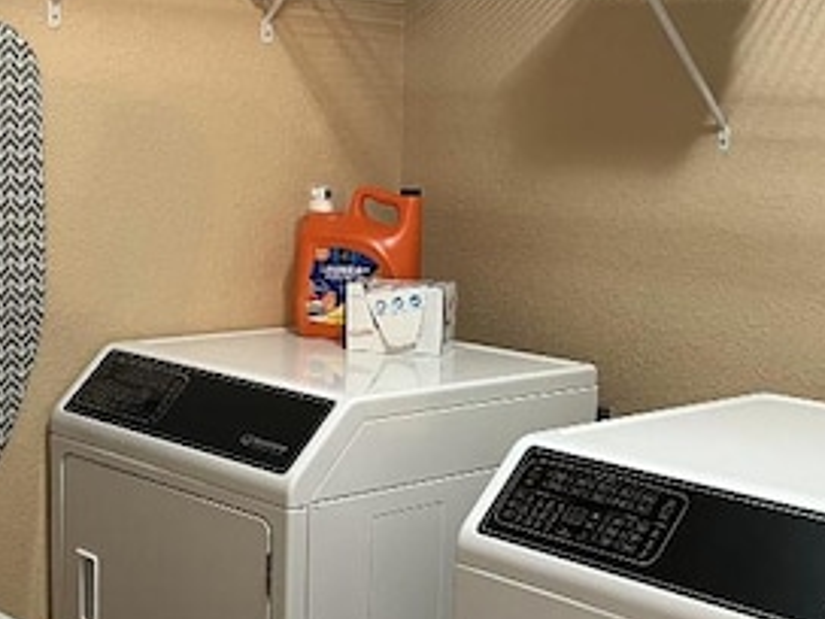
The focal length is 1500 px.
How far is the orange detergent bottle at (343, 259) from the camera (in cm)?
280.3
